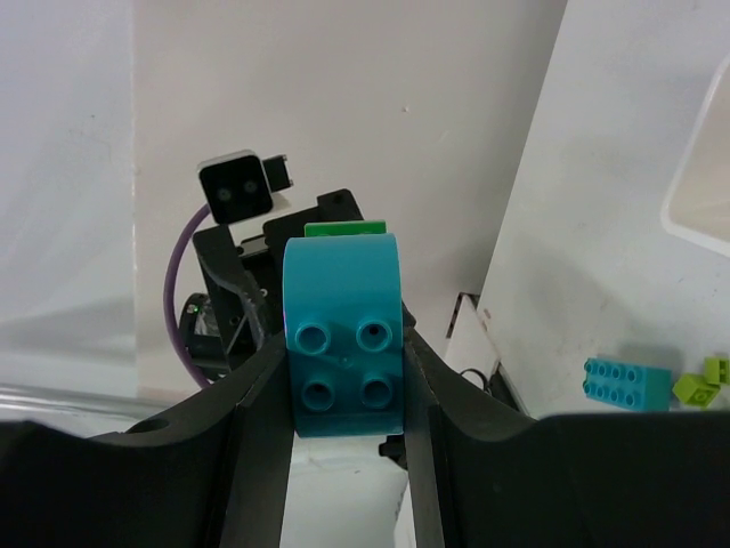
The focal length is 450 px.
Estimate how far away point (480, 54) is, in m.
0.624
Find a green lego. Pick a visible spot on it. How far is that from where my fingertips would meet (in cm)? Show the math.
Where the fingertips would meet: pixel (351, 335), depth ≈ 14.9 cm
Green lego: pixel (692, 391), depth ≈ 27.3 cm
Ahead = object depth - fingertip depth = 27.3 - 14.9 = 12.4 cm
Right of the fingertips ≈ 20.5 cm
Down from the fingertips ≈ 5.1 cm
Distance = sqrt(ahead^2 + right^2 + down^2) = sqrt(12.4^2 + 20.5^2 + 5.1^2) = 24.5 cm
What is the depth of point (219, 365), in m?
0.339
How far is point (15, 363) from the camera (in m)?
0.840
